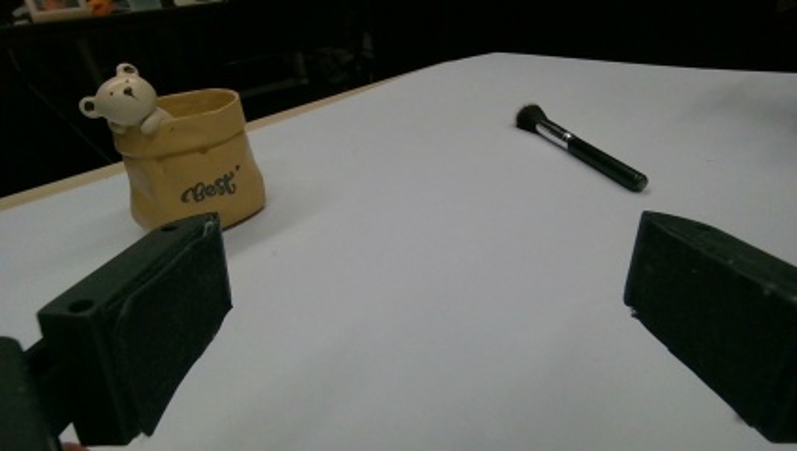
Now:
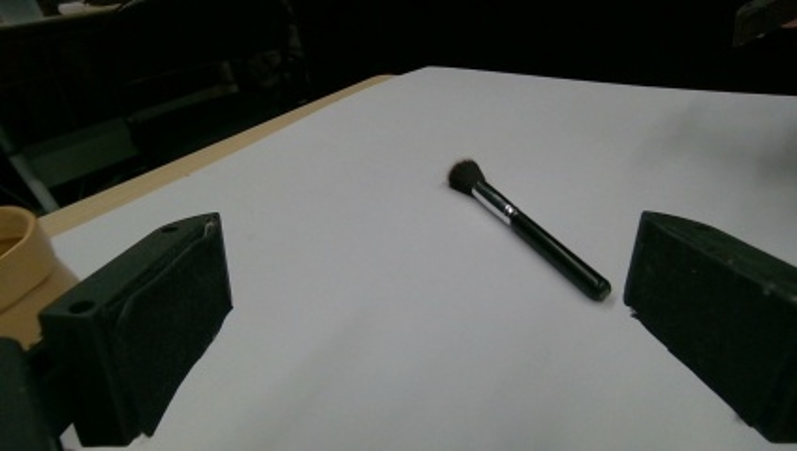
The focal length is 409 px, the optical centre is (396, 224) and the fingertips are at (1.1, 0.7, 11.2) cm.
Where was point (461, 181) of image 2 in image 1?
[526, 119]
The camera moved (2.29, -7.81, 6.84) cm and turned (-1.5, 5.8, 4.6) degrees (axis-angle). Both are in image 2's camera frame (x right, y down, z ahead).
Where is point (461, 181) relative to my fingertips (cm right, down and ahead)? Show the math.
Same point in image 1: (526, 119)
Lens distortion: small
Corrected for the turn = (526, 119) rotated by (1.5, -5.8, -4.6) degrees = (474, 102)
Shift in y = 102 - 181 = -79 px
Pixels from centre = 102 - 224 = -122 px
Depth = (focal length * move down - pixels from centre * move ahead) / shift = (409 * (-7.81) - (-122) * 6.84) / (-79) = (-3194.29 - (-834.48)) / (-79) = -2359.81 / (-79) = 29.9 cm
Right of the camera = (x - centre x) * depth / focal length = (461 - 396) * 29.9 / 409 = 4.8 cm
Down from the camera = (y - centre y) * depth / focal length = (181 - 224) * 29.9 / 409 = -3.1 cm
From the fingertips = (right, down, depth) - fingertips = (4.8, -3.1, 29.9) - (1.1, 0.7, 11.2) = (3.7, -3.8, 18.7) cm
Would closing now pinch that exact spot? no
